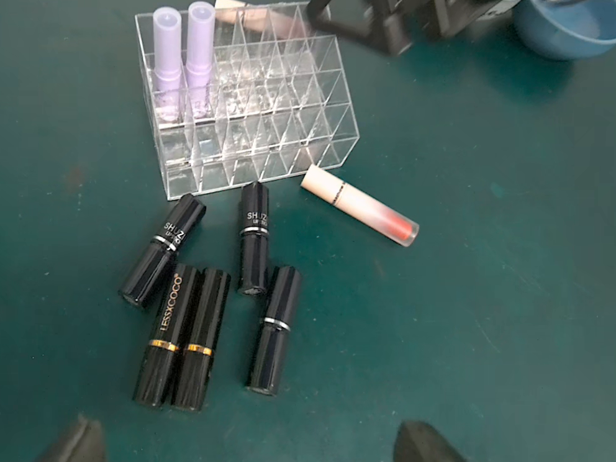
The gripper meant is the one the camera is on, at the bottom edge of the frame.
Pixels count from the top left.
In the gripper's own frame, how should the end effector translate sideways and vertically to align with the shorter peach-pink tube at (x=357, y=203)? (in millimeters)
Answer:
Right 81 mm and down 49 mm.
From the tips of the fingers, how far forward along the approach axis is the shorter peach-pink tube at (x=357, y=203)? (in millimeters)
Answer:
217 mm.
